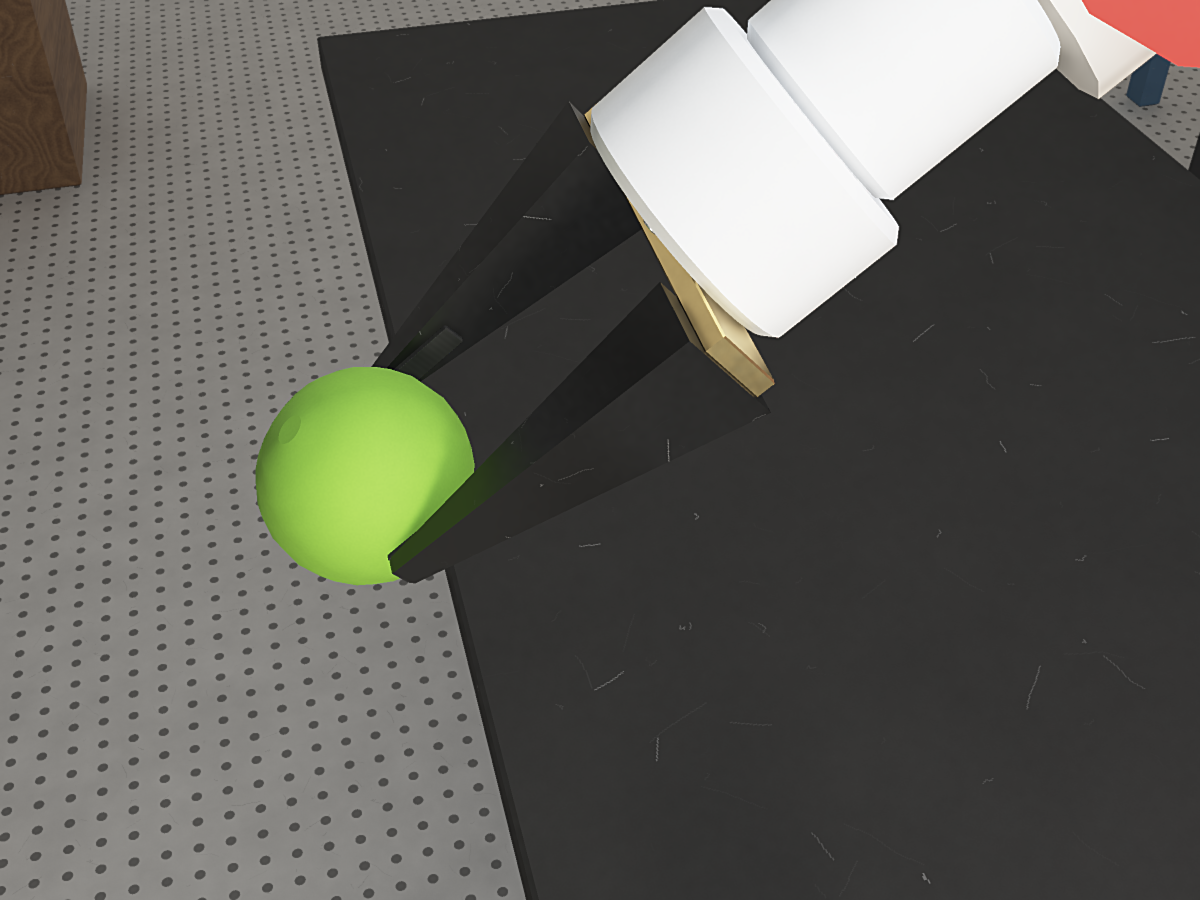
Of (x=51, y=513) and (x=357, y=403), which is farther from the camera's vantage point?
(x=51, y=513)

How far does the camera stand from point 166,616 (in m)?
1.418

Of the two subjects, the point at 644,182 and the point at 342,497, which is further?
the point at 342,497

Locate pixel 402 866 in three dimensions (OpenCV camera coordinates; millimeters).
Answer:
(-172, 362, 1191)

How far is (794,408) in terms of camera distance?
2.333 ft

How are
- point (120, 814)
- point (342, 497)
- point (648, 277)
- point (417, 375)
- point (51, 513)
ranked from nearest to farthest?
point (342, 497)
point (417, 375)
point (648, 277)
point (120, 814)
point (51, 513)

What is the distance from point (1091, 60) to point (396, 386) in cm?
18.7

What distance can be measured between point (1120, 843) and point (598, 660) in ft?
0.704

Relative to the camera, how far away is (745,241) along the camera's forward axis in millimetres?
314

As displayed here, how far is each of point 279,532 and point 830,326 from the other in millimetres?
467

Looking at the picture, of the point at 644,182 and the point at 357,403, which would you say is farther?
the point at 357,403

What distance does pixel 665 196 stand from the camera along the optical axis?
31.3 centimetres

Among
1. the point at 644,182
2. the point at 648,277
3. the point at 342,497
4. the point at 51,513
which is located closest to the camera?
the point at 644,182

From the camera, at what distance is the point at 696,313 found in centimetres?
31.6

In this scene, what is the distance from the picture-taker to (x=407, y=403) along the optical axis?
1.186 ft

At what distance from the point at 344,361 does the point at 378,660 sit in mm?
514

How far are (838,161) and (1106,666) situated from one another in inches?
13.73

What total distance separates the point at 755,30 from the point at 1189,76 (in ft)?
7.709

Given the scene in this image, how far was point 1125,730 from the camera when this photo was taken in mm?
551

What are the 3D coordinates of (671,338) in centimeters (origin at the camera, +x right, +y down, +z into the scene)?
(1.6, -2.5, 30.8)

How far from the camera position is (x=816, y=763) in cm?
53.9

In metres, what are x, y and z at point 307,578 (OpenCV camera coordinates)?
(-0.311, 0.137, 1.459)

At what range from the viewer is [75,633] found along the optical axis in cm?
140.0
